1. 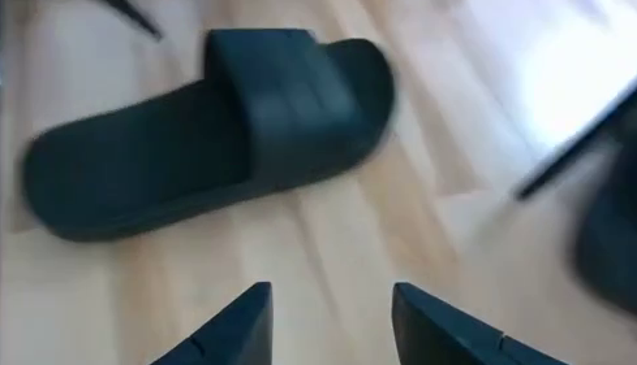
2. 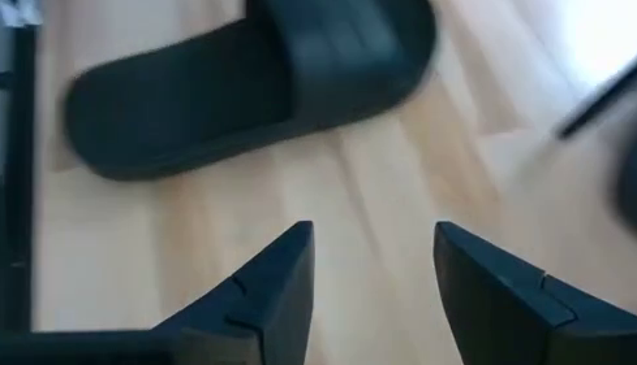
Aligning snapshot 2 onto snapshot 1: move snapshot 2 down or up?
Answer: down
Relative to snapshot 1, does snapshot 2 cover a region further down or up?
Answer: down
